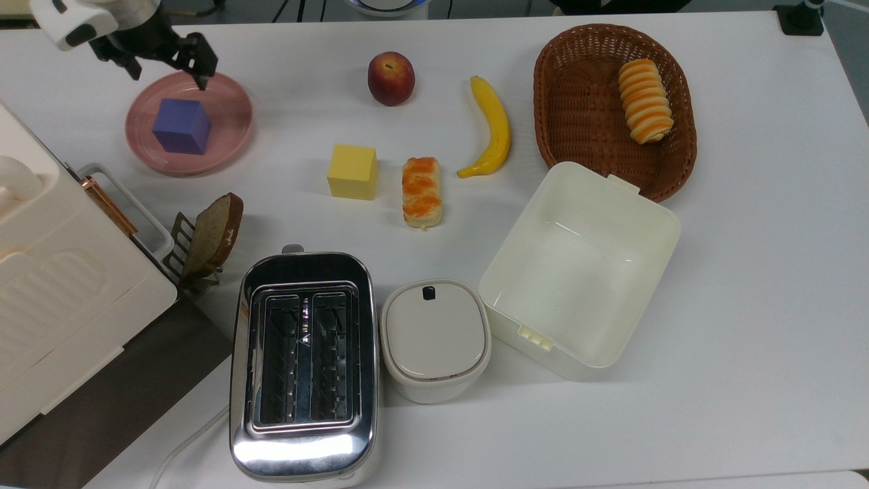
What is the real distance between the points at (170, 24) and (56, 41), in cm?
13.2
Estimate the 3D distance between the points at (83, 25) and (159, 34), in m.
0.090
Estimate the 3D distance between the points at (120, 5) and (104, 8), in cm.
1.5
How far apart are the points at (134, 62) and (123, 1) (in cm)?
20.9
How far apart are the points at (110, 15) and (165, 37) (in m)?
0.088
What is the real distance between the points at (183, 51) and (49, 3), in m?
0.167
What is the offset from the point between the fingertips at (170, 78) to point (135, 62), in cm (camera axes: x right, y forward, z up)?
-3.9, -1.9, 1.6
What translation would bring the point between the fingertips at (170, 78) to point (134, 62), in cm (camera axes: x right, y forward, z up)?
-4.0, -1.9, 1.6
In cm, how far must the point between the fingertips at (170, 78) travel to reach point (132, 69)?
4.8
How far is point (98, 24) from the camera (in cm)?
63.8
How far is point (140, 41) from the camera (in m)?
0.696
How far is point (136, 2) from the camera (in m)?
0.638
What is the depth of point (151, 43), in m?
0.706
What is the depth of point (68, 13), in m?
0.625
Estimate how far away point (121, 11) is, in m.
0.635
